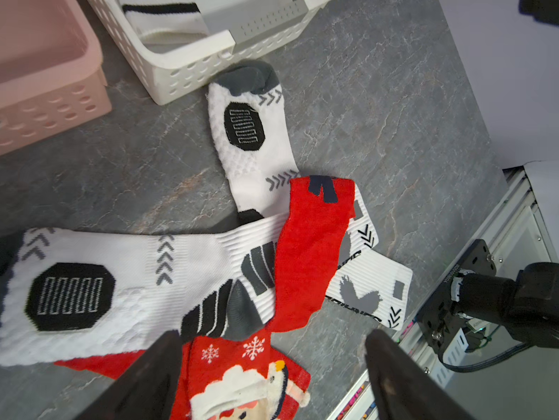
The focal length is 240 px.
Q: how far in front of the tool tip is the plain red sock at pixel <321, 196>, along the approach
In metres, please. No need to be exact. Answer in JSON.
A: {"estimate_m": 0.17}
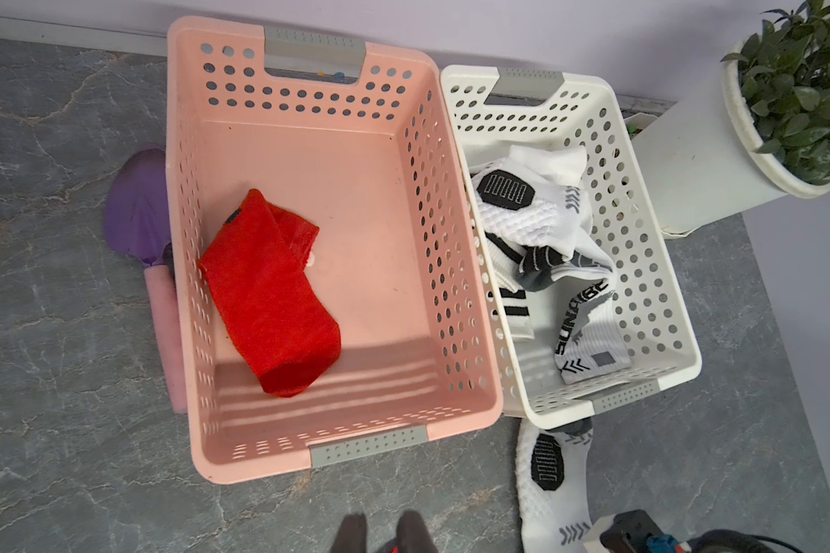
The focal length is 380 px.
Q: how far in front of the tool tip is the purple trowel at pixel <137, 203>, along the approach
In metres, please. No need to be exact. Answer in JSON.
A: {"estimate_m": 0.23}
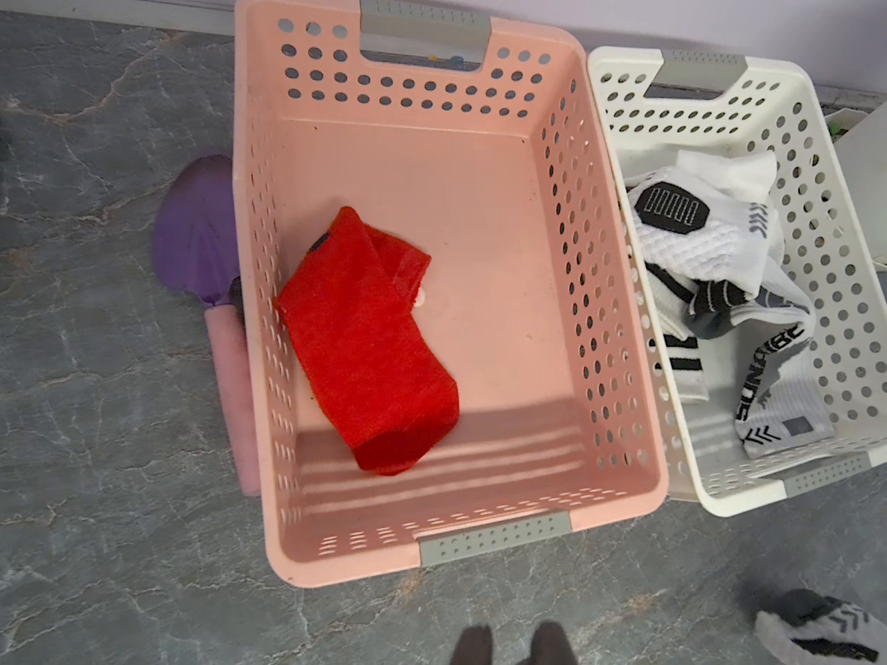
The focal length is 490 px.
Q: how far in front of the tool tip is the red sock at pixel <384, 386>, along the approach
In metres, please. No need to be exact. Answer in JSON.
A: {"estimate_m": 0.21}
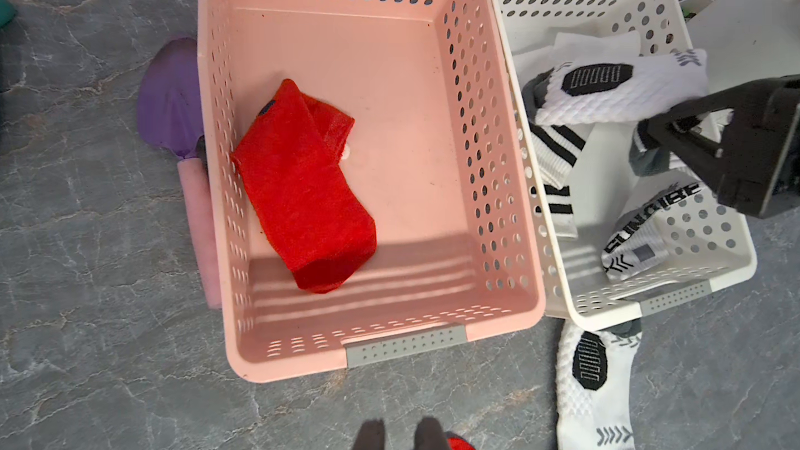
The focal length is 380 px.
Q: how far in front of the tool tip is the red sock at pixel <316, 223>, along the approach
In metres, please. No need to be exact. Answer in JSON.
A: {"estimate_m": 0.20}
